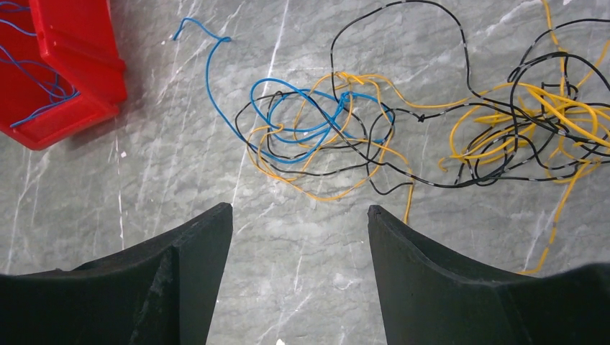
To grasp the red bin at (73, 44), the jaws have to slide left.
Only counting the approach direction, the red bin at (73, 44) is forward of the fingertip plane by 0.18 m.
